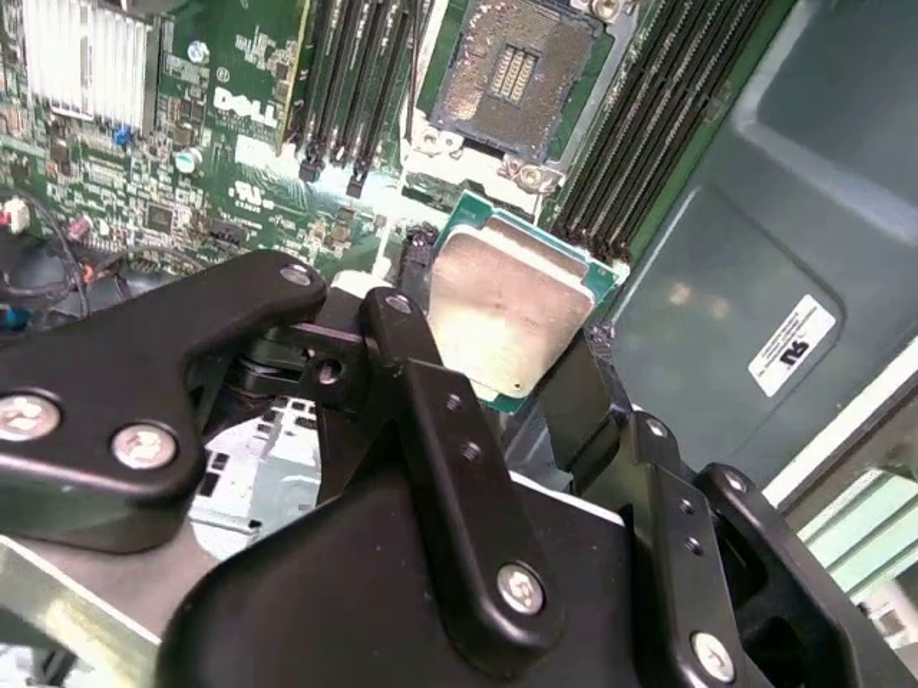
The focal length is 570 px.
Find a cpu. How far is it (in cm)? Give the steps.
Location: (505, 307)
Edge pixels: (430, 269), (567, 345)
Size in pixels = √((567 - 430)² + (345 - 269)²) = 157 px
True size ≈ 4.2 cm
Depth = focal length · true size / size in pixels = 570 · 4.2 / 157 = 15.2 cm
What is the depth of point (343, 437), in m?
0.107
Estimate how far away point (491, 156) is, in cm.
24.2
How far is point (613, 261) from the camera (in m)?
0.261
